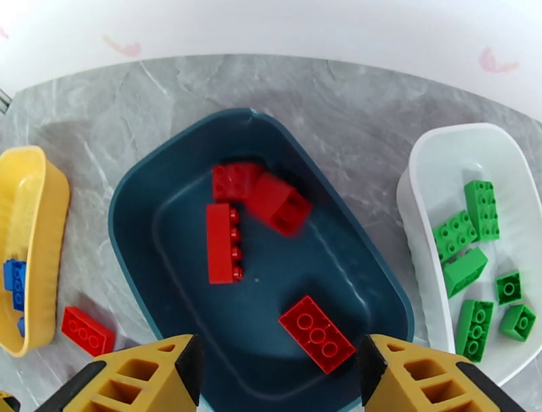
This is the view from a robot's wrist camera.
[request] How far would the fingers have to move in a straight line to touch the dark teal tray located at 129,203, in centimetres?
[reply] The fingertips are 19 centimetres from the dark teal tray located at 129,203.
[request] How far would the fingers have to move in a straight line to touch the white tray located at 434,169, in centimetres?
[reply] The fingertips are 25 centimetres from the white tray located at 434,169.
